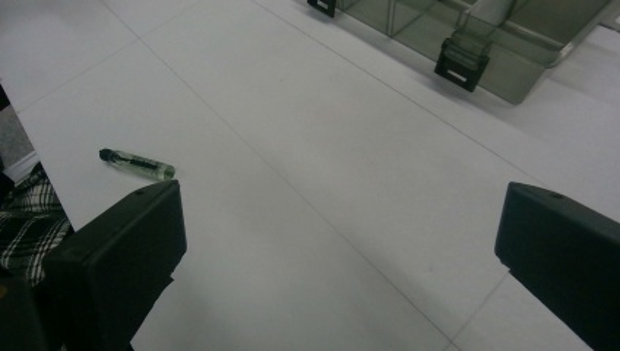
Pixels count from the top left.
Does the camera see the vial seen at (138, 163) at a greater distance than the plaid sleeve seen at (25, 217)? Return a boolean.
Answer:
false
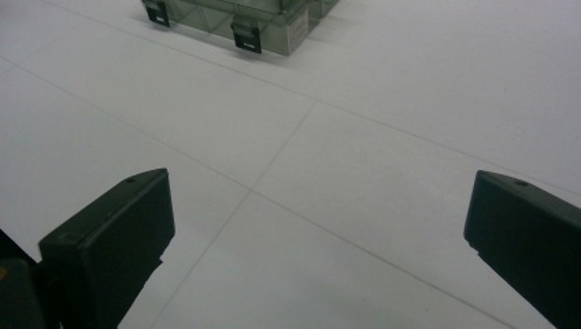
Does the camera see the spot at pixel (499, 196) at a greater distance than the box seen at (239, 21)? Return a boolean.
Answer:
false
